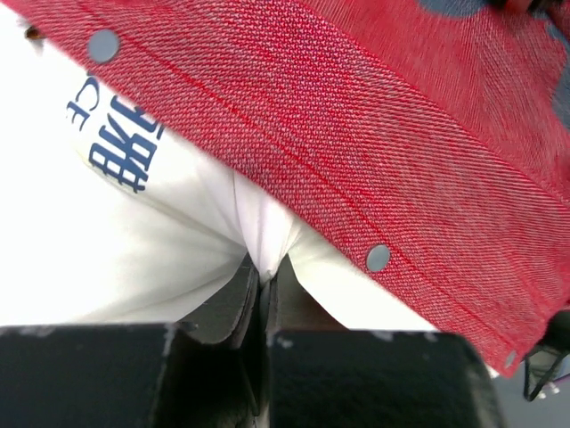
### Which has the larger distance to the camera, the pillow located at <134, 250> or pixel <163, 28>?
A: pixel <163, 28>
B: the pillow located at <134, 250>
B

### Which object, pixel <544, 351> or pixel <262, 70>, has more distance to the camera?
A: pixel <544, 351>
B: pixel <262, 70>
A

### Distance from the pillowcase located at <356, 160> to the pillow located at <134, 250>?
A: 5.3cm
B: 9.4cm
B

